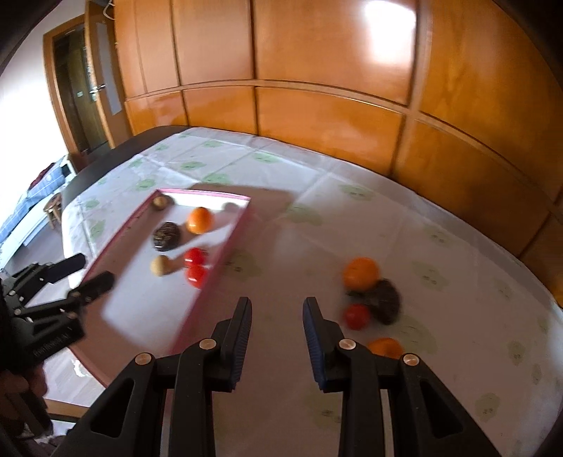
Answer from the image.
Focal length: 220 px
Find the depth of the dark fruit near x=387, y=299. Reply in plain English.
The estimated depth of the dark fruit near x=387, y=299 from the camera is 198 mm.
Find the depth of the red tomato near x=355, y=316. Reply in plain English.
The estimated depth of the red tomato near x=355, y=316 from the camera is 199 mm.
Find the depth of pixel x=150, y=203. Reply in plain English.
The estimated depth of pixel x=150, y=203 from the camera is 326 mm.
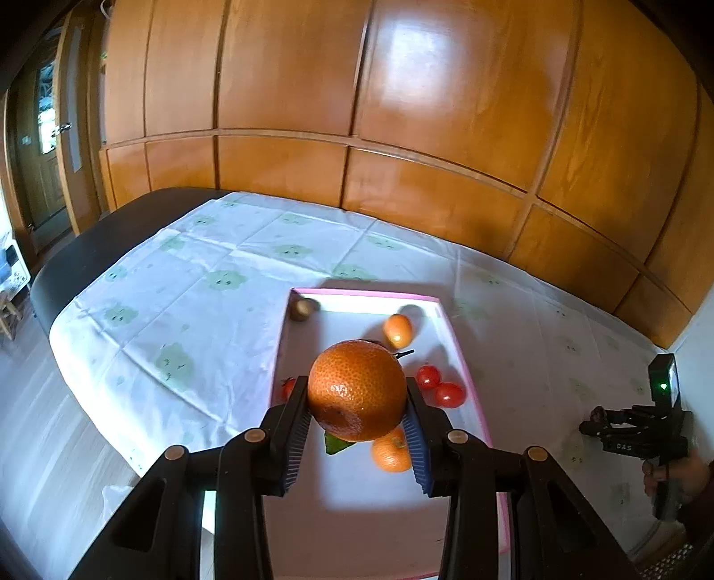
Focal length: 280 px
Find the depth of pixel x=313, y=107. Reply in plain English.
The estimated depth of pixel x=313, y=107 from the camera is 452 mm.
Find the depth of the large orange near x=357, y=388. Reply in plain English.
The estimated depth of the large orange near x=357, y=388 from the camera is 93 mm.
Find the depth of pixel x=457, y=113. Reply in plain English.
The estimated depth of pixel x=457, y=113 from the camera is 383 mm.
